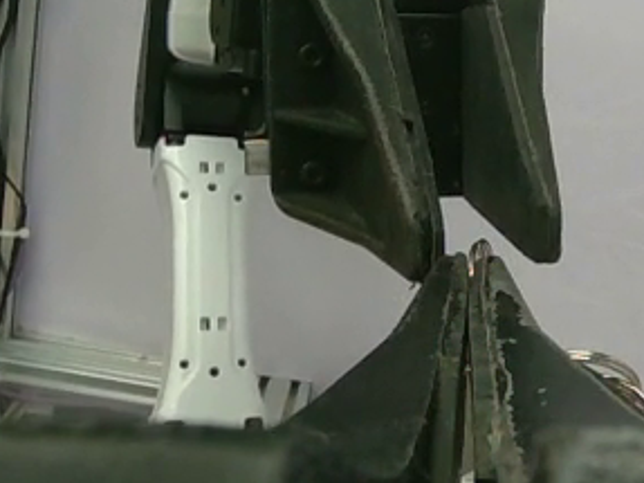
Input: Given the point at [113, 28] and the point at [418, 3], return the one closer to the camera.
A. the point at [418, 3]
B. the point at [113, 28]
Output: A
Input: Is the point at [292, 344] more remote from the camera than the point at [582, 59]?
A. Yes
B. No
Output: A
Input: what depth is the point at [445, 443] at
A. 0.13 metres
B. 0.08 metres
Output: B
